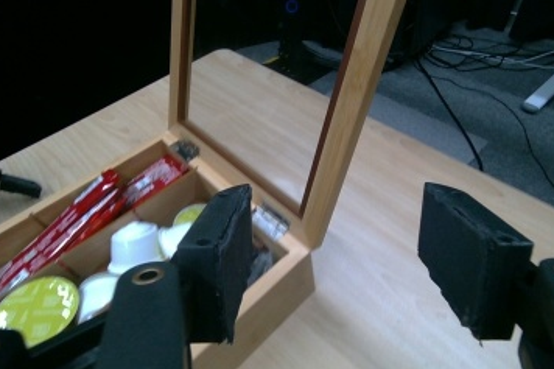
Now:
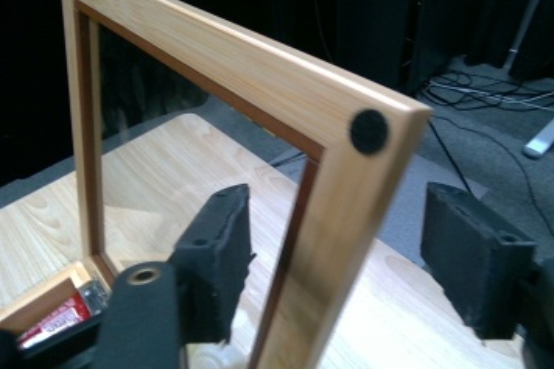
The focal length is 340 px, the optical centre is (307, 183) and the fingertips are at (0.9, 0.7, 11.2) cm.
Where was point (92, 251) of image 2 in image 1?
[179, 118]
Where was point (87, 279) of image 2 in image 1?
[175, 140]
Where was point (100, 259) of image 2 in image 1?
[185, 123]
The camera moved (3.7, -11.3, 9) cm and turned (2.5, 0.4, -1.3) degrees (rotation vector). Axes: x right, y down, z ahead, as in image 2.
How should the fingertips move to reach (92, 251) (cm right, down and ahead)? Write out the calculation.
Match in image 1: (179, 118)
Lens distortion: small
Without the rotation = (179, 118) rotated by (-2.5, -0.4, 1.3) degrees = (179, 130)
Shift in y = 130 − 251 = -121 px
Pixels from centre = 130 − 183 = -53 px
Depth = (focal length × move down − pixels from centre × move ahead) ÷ shift = (340 × (-11.3) − (-53) × 9) ÷ (-121) = (-3842 − (-477)) ÷ (-121) = -3365 ÷ (-121) = 27.8 cm
Right of the camera ≈ -17.8 cm
Down from the camera ≈ 5.6 cm
From the fingertips = (right, down, depth) − fingertips = (-17.8, 5.6, 27.8) − (0.9, 0.7, 11.2) = (-18.7, 4.9, 16.6) cm
Between the fingers? no
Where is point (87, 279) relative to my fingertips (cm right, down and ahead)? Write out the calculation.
Match in image 1: (175, 140)
Lens distortion: small
Without the rotation = (175, 140) rotated by (-2.5, -0.4, 1.3) degrees = (174, 152)
Shift in y = 152 − 279 = -127 px
Pixels from centre = 152 − 183 = -31 px
Depth = (focal length × move down − pixels from centre × move ahead) ÷ shift = (340 × (-11.3) − (-31) × 9) ÷ (-127) = (-3842 − (-279)) ÷ (-127) = -3563 ÷ (-127) = 28.1 cm
Right of the camera ≈ -18.4 cm
Down from the camera ≈ 8.0 cm
From the fingertips = (right, down, depth) − fingertips = (-18.4, 8.0, 28.1) − (0.9, 0.7, 11.2) = (-19.3, 7.3, 16.9) cm
Between the fingers? no
